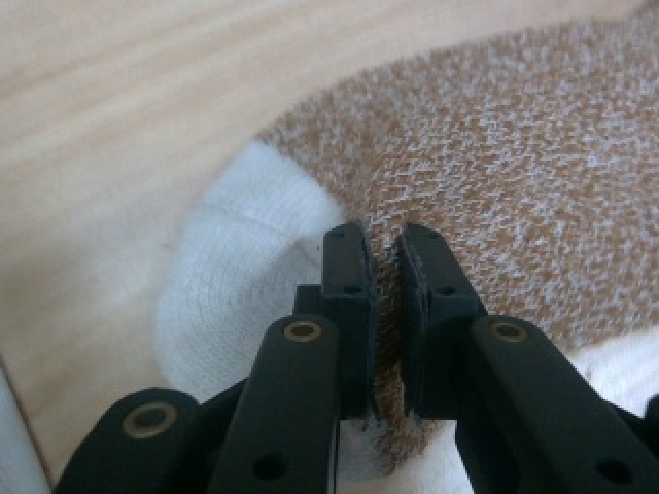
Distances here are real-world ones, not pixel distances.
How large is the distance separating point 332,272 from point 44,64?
120 millimetres

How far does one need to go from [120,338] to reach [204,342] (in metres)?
0.02

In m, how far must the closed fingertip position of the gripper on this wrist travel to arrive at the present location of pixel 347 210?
0.02

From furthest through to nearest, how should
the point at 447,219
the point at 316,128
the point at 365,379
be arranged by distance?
the point at 316,128 > the point at 447,219 > the point at 365,379

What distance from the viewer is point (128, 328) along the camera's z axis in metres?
0.12

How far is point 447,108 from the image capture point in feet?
0.43

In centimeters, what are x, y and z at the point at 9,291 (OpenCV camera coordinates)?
(-8.7, 1.2, 12.2)

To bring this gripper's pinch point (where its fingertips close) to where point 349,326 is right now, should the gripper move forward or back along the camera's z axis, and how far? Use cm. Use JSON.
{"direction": "back", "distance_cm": 3.5}

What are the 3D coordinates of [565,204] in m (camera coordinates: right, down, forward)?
(0.067, -0.012, 0.125)

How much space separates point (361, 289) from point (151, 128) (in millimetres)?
90

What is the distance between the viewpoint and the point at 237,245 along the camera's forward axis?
4.88 inches

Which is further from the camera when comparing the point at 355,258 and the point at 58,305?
the point at 58,305

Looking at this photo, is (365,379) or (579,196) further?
(579,196)

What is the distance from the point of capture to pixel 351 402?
0.263ft

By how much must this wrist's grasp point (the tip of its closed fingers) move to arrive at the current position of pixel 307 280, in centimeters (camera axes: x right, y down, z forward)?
(-1.7, 0.1, 0.5)

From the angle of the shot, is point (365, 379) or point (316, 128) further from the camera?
point (316, 128)

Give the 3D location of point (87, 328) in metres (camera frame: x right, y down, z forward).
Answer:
(-0.064, 0.022, 0.119)

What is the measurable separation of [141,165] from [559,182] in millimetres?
121

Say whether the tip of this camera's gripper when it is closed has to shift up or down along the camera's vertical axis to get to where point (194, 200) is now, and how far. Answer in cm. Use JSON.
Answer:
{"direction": "up", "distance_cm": 2.1}

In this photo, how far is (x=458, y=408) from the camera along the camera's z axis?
7.9 centimetres

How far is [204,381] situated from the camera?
0.12 m

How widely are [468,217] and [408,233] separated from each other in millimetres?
20

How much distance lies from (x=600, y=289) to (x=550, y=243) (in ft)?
0.06

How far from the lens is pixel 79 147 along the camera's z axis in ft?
0.43

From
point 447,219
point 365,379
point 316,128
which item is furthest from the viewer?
point 316,128

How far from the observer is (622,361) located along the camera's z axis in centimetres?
11.5

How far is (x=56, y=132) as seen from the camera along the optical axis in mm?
133
